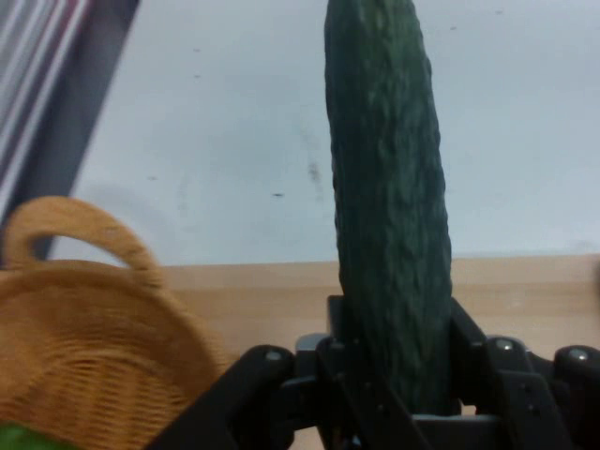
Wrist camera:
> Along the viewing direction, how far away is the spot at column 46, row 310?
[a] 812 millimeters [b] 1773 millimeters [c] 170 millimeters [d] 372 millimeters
d
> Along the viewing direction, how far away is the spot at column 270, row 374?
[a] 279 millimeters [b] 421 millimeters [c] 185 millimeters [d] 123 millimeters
d
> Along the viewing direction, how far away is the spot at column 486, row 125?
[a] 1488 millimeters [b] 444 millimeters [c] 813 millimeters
b
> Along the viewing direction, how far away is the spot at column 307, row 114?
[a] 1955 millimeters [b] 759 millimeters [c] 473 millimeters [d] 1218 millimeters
c
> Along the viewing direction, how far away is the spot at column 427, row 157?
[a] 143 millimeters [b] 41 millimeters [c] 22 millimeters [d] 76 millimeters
a
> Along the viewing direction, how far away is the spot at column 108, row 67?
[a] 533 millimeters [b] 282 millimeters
a
